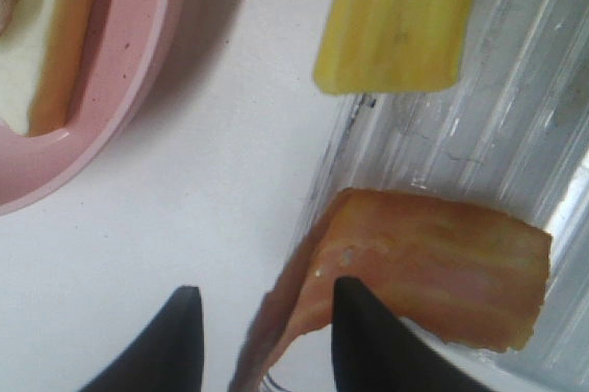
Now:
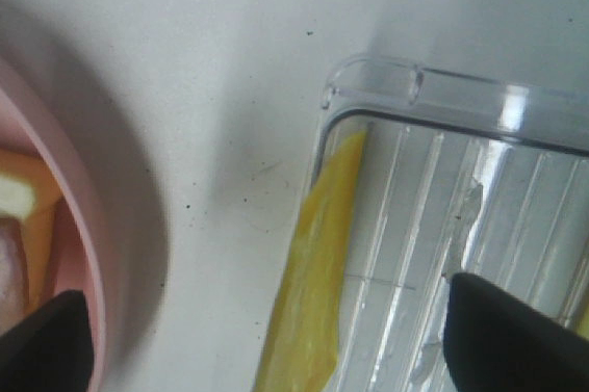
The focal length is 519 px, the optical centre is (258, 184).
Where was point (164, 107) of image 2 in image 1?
out of view
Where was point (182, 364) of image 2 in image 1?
[254, 87]
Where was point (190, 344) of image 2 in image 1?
[268, 60]
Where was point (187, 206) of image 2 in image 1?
out of view
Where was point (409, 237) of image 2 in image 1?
out of view
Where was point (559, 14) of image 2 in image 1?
out of view
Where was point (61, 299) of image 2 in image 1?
on the gripper
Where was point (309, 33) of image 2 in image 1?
out of view
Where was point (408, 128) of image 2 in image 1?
out of view
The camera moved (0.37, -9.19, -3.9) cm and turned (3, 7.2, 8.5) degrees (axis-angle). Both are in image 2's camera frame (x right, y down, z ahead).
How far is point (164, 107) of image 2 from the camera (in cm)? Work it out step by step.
Same point in image 1: out of view, so can't triangulate
Depth: about 18.0 cm
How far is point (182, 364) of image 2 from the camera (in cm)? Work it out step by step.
Same point in image 1: (254, 87)
Lens distortion: small
Corrected for the turn = (254, 87) rotated by (-3, -7.2, -8.5) degrees = (177, 120)
Shift in y = 120 - 364 = -244 px
Pixels from centre = 120 - 184 = -64 px
Depth = (focal length * move down - pixels from centre * move ahead) / shift = (519 * (-9.19) - (-64) * (-3.9)) / (-244) = (-4769.61 - 249.6) / (-244) = -5019.21 / (-244) = 20.6 cm
